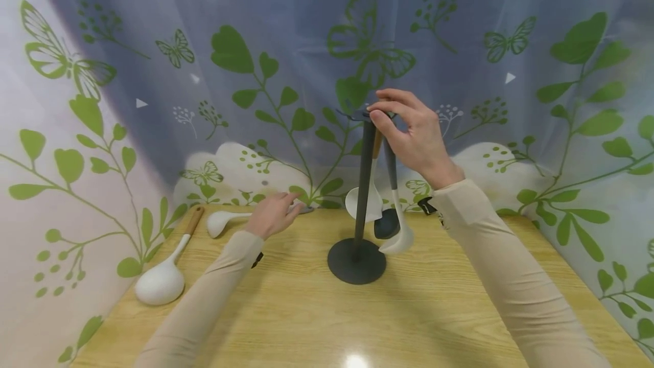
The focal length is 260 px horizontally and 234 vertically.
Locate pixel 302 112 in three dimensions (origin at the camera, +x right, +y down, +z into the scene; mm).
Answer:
(-49, -159, 516)

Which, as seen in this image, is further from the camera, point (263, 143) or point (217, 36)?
point (263, 143)

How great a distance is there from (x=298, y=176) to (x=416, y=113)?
0.396m

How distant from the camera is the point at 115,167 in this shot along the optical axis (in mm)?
518

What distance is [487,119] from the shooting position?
21.13 inches

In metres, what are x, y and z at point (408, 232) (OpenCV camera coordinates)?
(0.143, 0.094, 0.451)

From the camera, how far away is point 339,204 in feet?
2.482

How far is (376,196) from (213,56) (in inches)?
17.02

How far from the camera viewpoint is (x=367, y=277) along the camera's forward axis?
579 mm

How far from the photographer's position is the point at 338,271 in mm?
592

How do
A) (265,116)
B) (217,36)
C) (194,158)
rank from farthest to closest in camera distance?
(194,158) > (265,116) > (217,36)

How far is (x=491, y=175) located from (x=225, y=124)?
25.94 inches

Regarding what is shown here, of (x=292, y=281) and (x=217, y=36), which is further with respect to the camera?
(x=292, y=281)

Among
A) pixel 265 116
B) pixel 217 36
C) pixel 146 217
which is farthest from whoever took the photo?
pixel 146 217

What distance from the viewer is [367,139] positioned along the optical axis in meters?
0.401

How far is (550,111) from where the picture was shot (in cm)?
50.7

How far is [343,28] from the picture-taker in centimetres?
42.8

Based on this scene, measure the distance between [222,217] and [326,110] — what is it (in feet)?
1.390

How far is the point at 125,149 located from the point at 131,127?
0.079m

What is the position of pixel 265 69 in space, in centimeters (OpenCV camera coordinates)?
(-11.1, -23.0, 46.6)

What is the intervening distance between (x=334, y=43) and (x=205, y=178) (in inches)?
20.60

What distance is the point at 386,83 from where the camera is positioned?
0.491m
